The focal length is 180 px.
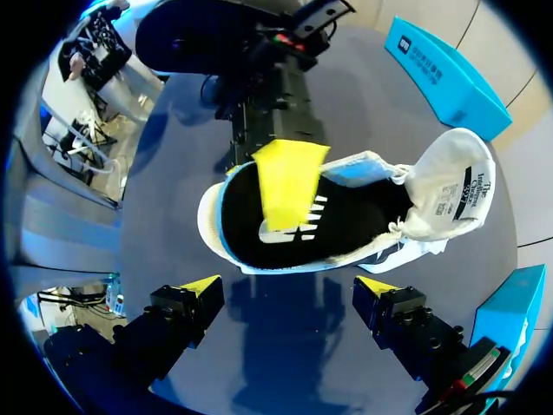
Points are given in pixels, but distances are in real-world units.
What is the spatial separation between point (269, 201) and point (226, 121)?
24.2 centimetres

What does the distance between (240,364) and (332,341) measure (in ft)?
0.402

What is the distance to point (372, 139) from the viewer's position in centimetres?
23.9

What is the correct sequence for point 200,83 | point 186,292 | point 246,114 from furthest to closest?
1. point 200,83
2. point 246,114
3. point 186,292

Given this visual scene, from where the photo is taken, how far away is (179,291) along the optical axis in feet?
0.224

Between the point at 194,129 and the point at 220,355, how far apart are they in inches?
13.38

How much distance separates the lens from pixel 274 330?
0.592 ft

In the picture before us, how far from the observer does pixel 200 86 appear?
0.992ft

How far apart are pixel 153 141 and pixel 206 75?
0.631 ft

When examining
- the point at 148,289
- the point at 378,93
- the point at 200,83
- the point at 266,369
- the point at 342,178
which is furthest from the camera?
the point at 200,83

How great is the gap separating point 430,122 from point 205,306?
0.453 metres

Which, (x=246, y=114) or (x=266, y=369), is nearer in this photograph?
(x=246, y=114)

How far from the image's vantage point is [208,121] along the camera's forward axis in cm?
26.8

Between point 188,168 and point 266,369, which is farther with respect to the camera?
point 188,168

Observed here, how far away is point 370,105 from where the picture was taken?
260 mm

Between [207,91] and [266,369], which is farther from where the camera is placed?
[207,91]

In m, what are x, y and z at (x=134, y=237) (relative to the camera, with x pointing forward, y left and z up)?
(0.223, 0.228, -0.045)

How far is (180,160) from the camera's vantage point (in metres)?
0.251

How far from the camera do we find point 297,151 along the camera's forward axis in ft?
0.233

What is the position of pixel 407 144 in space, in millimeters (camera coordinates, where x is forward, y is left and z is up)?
(235, -216, 108)

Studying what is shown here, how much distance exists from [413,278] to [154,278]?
0.360m

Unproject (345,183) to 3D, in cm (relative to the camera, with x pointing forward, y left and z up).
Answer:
(13.4, -5.4, 1.9)

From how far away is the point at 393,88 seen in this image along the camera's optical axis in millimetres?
275
